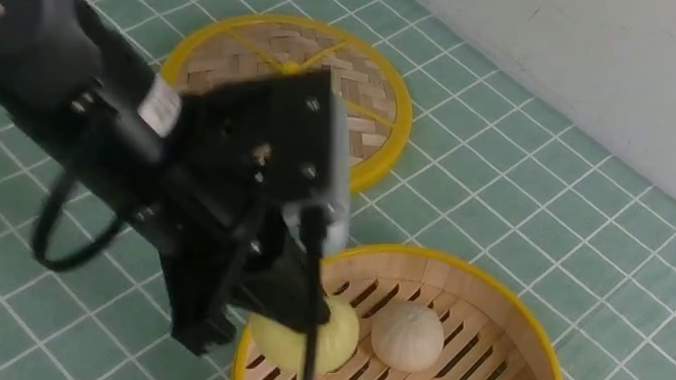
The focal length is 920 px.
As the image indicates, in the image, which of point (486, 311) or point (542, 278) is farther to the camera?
point (542, 278)

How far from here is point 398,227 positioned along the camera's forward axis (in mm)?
772

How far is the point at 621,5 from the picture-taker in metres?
0.786

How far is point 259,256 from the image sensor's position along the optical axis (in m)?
0.443

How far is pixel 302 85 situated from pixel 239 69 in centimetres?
43.3

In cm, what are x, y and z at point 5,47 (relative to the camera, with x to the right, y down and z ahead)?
(-11.5, -4.9, 33.5)

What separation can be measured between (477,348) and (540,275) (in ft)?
0.383

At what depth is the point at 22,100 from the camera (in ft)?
1.154

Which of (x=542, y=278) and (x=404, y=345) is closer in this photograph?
(x=404, y=345)

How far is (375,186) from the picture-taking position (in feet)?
2.622

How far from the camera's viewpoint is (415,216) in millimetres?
781

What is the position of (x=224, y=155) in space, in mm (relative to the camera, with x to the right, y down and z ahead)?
(-50, -15, 413)

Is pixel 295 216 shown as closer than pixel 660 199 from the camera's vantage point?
Yes

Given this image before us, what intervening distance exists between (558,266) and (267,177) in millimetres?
421

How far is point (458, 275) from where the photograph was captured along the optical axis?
2.225 feet

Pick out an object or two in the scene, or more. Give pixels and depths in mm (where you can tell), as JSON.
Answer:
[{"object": "woven lid", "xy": [377, 92], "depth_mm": 845}, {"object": "off-white bun", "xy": [407, 337], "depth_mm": 627}, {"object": "yellow bun", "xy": [324, 337]}]

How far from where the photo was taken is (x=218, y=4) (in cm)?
93.5

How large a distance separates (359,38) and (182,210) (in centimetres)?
55.2
